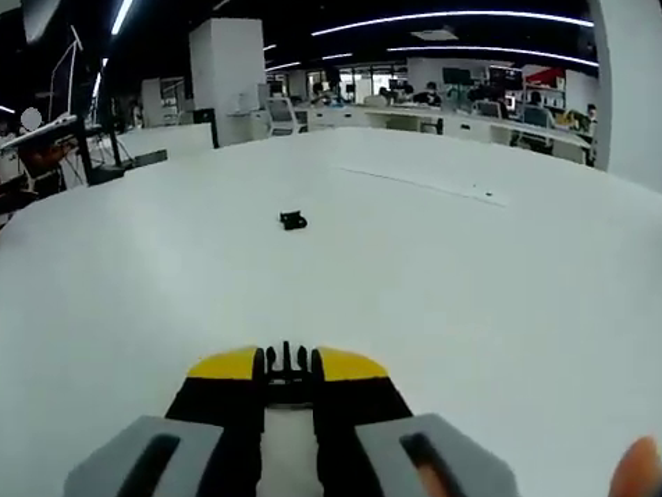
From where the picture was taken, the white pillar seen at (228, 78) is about 406 cm away.
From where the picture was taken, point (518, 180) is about 40 cm away.
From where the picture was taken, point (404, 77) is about 495 cm away.
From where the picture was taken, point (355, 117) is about 269 cm away.
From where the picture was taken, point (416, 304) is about 17 cm away.
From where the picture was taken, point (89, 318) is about 14 cm away.
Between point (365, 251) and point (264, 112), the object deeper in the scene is point (264, 112).
